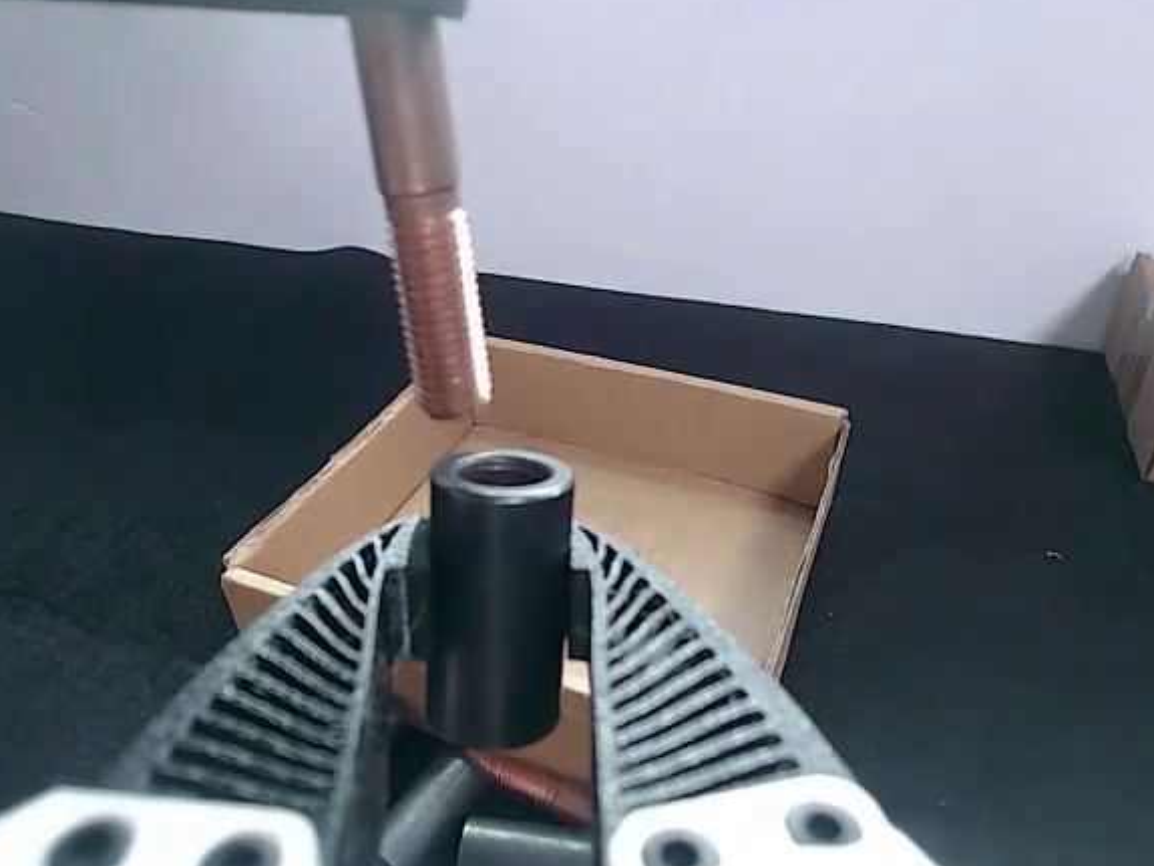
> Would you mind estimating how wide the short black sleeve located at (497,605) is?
Approx. 20 mm.
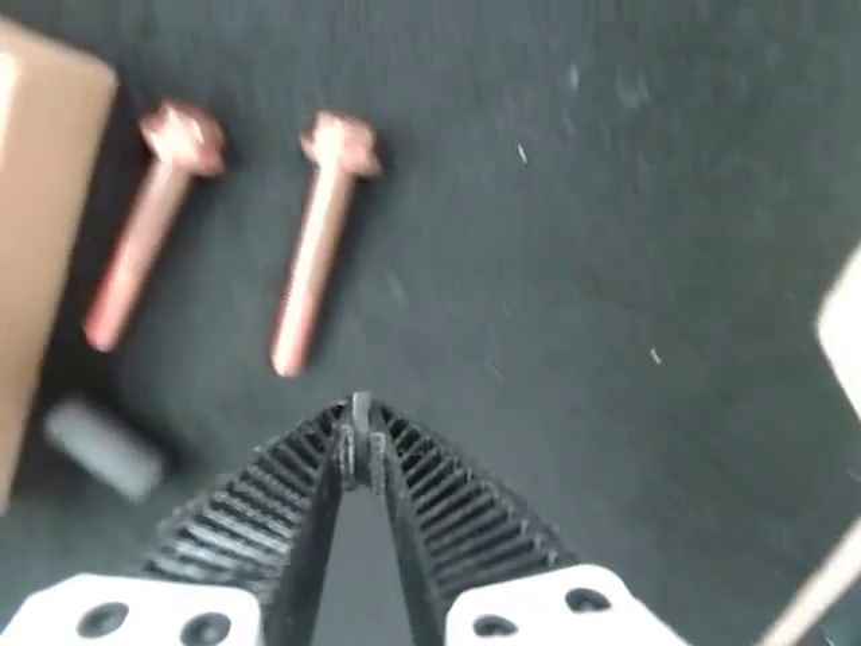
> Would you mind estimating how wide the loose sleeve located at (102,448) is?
Approx. 17 mm.
